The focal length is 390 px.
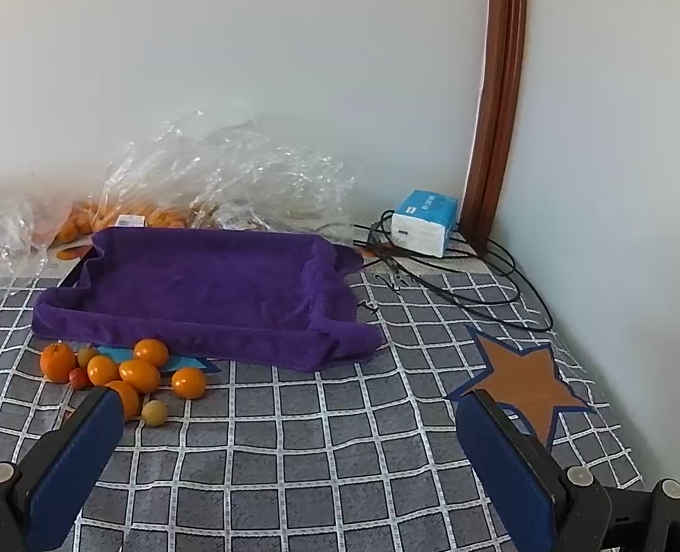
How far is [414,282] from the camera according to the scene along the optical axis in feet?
1.792

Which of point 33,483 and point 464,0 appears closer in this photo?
point 33,483

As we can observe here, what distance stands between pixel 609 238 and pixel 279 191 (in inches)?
20.00

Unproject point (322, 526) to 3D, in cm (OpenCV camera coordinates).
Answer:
(-0.7, 18.9, 25.3)

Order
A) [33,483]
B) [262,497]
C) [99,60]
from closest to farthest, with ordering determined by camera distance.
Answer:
[33,483] < [262,497] < [99,60]

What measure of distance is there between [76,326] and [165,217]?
26.3 centimetres

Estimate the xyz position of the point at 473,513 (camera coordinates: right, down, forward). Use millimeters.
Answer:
(115, 191, 263)

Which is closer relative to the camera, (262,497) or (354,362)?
(262,497)

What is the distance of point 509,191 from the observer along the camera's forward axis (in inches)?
26.81

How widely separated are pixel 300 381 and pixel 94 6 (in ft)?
2.189

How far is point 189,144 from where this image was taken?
1.899ft

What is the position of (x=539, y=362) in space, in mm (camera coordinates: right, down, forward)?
(246, 103, 425)

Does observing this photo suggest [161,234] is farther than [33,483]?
Yes

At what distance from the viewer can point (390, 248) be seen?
0.622m

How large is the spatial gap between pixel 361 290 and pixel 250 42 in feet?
1.427

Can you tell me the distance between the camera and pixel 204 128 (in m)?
0.603

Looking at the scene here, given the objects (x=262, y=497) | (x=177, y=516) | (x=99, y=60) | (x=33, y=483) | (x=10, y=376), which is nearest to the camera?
(x=33, y=483)

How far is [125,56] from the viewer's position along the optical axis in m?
0.504

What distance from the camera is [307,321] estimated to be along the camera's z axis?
0.441 meters

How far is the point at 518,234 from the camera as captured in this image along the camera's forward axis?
2.168 ft

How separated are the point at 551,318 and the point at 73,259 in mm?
751

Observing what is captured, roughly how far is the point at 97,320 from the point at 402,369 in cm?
32.8

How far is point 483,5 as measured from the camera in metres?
0.564
